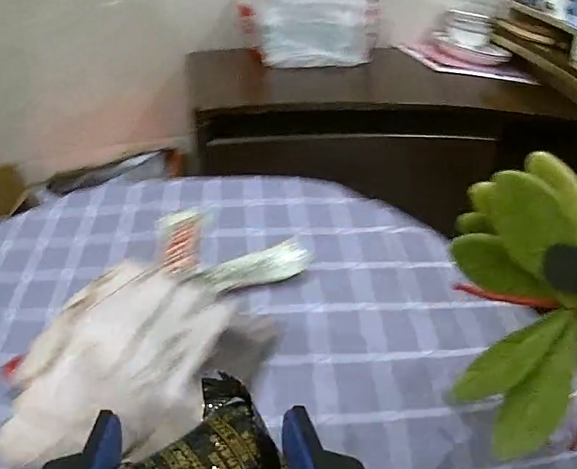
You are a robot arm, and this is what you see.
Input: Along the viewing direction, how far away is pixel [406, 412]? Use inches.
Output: 8.6 inches
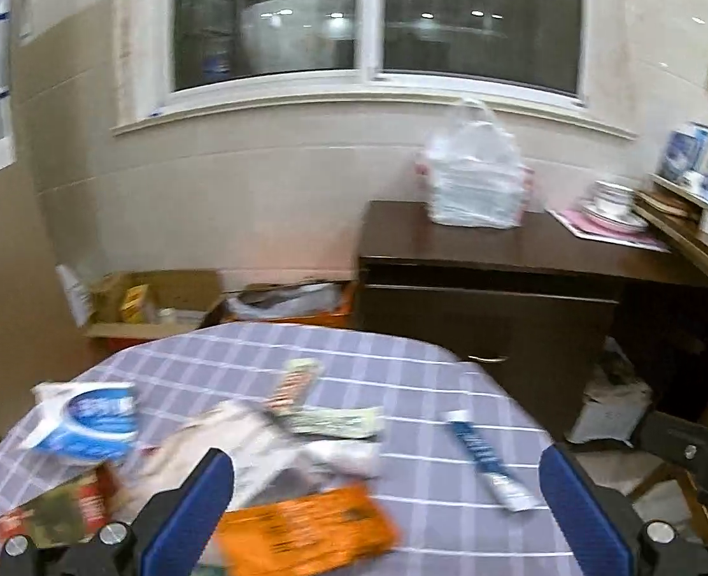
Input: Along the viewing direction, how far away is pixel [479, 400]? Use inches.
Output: 12.7 inches
